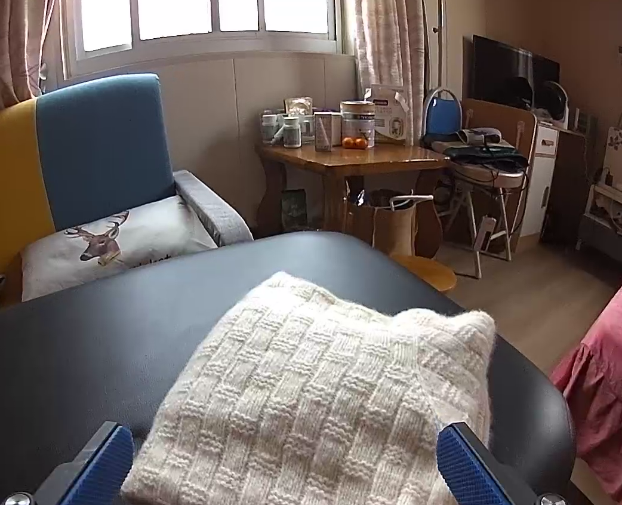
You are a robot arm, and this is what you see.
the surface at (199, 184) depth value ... 1008 millimeters
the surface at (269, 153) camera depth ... 1286 millimeters
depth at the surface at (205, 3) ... 1175 millimeters
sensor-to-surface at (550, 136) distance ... 1563 millimeters
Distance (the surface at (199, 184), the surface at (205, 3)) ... 831 millimeters
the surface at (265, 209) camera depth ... 1491 millimeters
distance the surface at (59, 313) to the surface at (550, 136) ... 2095 millimeters
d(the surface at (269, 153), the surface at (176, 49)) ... 562 millimeters
